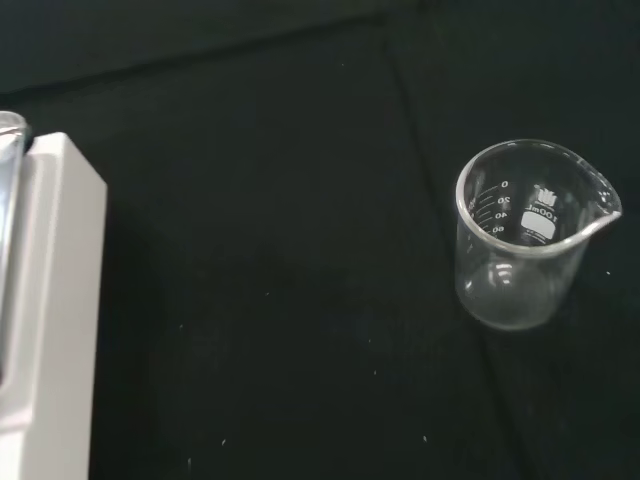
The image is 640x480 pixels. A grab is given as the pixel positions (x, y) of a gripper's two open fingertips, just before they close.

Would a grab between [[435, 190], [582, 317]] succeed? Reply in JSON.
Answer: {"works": true}

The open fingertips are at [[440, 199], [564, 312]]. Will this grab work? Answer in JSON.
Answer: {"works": true}

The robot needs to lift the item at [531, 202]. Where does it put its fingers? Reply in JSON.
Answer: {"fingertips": [[429, 215], [634, 256]]}

